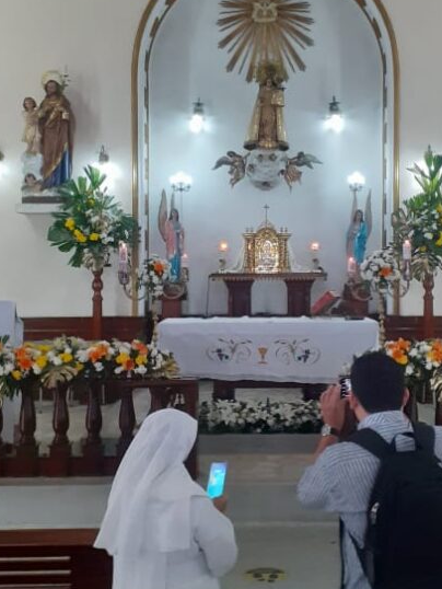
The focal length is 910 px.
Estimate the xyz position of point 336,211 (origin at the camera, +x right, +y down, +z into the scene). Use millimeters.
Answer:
(1725, -1234, 13403)

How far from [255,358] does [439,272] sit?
14.2 ft

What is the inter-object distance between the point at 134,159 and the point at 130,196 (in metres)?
0.53

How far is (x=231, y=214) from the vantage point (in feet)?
44.4

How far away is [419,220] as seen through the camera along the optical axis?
10.1 m

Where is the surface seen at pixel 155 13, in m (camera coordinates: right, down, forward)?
(-0.94, -4.04, 12.92)

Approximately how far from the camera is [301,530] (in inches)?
276

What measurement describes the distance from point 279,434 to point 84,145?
5896mm

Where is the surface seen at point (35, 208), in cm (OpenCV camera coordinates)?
(-252, -118, 1244)

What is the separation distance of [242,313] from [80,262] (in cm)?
284

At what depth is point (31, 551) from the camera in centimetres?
449

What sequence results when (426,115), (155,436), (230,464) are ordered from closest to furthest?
1. (155,436)
2. (230,464)
3. (426,115)

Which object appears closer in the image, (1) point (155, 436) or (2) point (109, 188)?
(1) point (155, 436)

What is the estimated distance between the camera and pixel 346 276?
43.8 ft

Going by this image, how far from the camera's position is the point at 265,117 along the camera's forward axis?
517 inches

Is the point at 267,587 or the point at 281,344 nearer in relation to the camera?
the point at 267,587

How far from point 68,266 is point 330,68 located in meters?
4.86

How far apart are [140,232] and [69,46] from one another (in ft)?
9.27

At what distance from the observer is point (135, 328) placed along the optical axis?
41.3ft

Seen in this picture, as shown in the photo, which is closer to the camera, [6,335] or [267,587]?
[267,587]

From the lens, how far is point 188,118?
13537 millimetres

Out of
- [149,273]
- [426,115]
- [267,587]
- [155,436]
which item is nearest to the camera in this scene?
[155,436]

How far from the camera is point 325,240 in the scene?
1342 centimetres
